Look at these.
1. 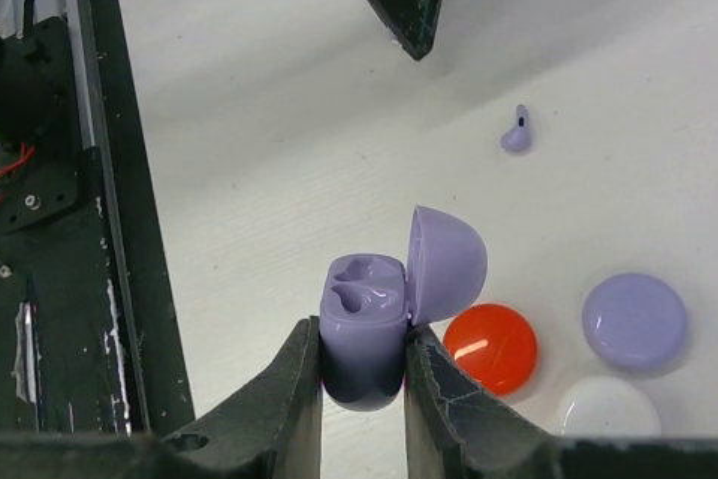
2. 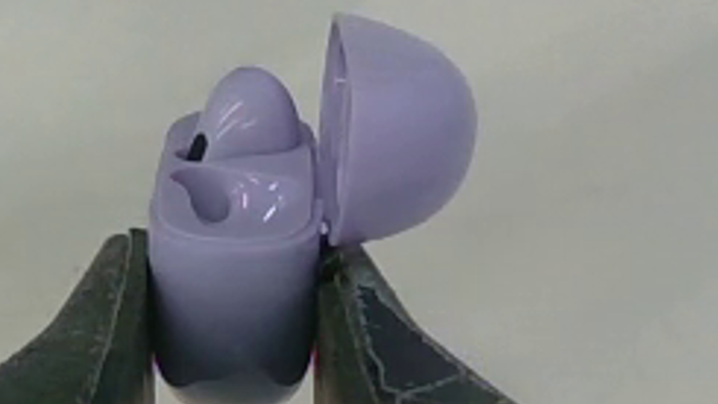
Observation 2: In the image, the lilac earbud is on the left.
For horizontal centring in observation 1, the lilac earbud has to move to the left.
